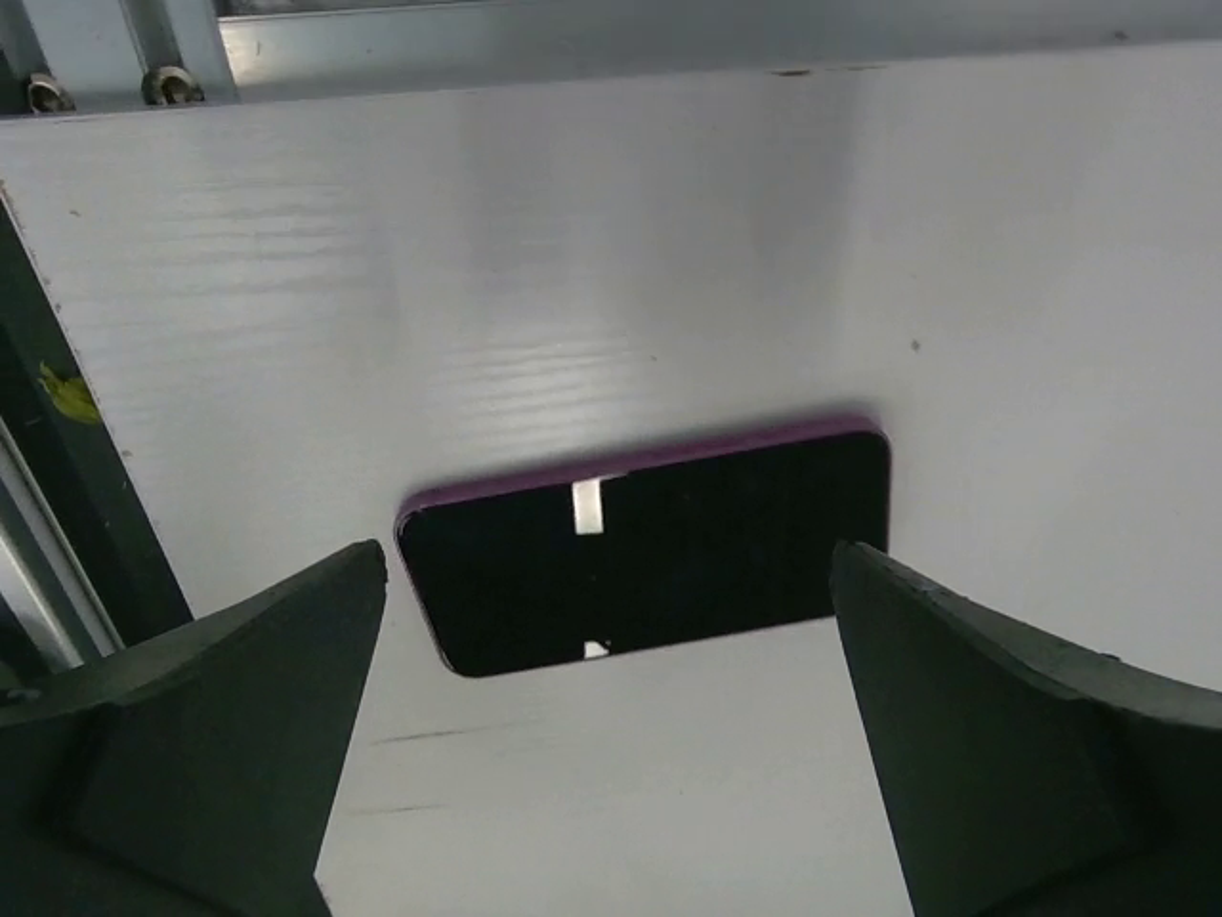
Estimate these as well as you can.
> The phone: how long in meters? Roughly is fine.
0.15 meters
